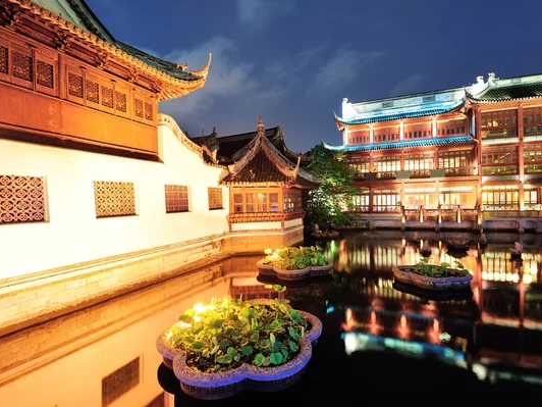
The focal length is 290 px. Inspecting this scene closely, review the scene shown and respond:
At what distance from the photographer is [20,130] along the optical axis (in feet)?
25.2

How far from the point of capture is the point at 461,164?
27.5 meters

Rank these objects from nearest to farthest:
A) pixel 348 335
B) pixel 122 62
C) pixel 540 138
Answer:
pixel 348 335
pixel 122 62
pixel 540 138

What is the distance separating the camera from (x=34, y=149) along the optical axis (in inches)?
302

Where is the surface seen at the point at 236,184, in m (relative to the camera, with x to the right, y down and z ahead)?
(-1.74, -0.99, 15.27)

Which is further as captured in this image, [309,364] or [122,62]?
[122,62]

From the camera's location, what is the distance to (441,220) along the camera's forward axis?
82.3 feet

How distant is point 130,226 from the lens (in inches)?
402

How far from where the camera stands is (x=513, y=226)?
23.5m

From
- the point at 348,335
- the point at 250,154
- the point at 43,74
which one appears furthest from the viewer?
the point at 250,154

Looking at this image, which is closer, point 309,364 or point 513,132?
point 309,364

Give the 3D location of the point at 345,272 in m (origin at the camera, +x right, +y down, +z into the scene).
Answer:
(3.07, 2.83, 11.85)

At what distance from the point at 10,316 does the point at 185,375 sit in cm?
523

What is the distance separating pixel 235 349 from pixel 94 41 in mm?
8753

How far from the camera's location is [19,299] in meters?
7.15

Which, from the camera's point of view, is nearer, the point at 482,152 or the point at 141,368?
the point at 141,368

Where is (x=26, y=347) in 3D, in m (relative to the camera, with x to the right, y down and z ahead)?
(-5.09, 3.01, 6.35)

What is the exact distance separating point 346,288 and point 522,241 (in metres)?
16.7

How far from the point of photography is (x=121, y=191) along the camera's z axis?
1022 cm

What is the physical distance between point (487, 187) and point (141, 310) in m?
29.1

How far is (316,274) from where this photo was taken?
37.4ft

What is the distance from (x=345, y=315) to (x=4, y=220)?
8.77 meters

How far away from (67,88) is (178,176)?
189 inches
